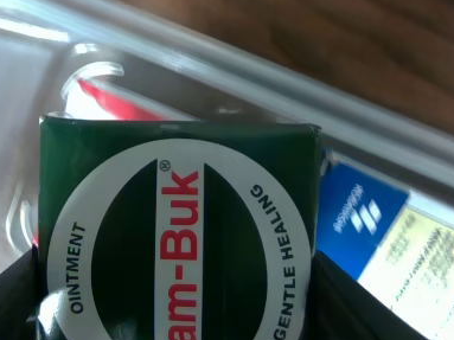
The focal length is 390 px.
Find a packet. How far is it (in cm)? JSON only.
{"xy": [179, 200], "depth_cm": 7.7}
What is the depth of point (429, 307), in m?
0.132
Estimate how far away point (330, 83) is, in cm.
15.8
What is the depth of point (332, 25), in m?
0.155
